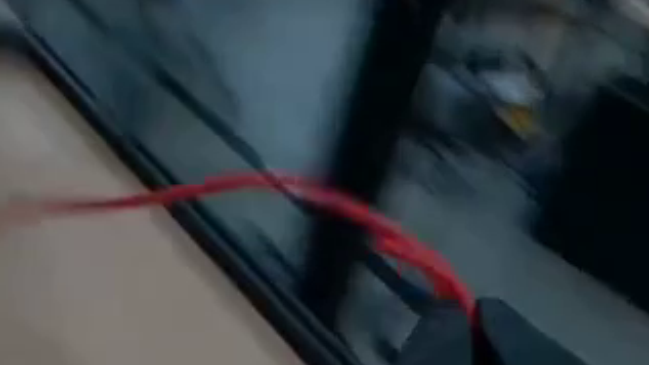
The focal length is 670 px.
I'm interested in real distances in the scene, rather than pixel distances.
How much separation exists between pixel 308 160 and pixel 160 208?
167.6 cm

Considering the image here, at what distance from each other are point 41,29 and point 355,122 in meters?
0.470

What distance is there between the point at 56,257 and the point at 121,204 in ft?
0.261

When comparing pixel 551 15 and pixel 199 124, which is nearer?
pixel 199 124

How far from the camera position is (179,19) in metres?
2.846

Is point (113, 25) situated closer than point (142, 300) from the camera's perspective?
No

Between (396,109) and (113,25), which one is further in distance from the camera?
(113,25)

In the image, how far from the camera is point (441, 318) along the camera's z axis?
9.3 cm

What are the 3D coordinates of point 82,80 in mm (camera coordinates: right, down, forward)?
(-222, -93, 654)

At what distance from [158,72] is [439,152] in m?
1.050

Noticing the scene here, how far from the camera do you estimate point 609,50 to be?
104.34 inches

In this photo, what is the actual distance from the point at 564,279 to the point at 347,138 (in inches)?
48.85

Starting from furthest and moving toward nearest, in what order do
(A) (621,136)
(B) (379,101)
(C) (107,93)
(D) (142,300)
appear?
(A) (621,136) → (B) (379,101) → (C) (107,93) → (D) (142,300)

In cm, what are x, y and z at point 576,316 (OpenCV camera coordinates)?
(73.9, 39.4, 186.1)

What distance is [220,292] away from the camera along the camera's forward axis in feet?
1.620

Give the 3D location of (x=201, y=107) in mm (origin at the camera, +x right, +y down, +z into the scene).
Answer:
(-407, -250, 2340)

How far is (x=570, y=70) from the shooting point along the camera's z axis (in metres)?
2.726

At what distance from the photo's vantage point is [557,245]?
2.087 metres

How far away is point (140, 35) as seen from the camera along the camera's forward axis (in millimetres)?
2531

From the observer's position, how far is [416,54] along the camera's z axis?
3.181ft

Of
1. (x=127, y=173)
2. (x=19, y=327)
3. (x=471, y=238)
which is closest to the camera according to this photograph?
(x=19, y=327)

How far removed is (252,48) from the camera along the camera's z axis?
286.7cm

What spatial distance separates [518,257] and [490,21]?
1381mm
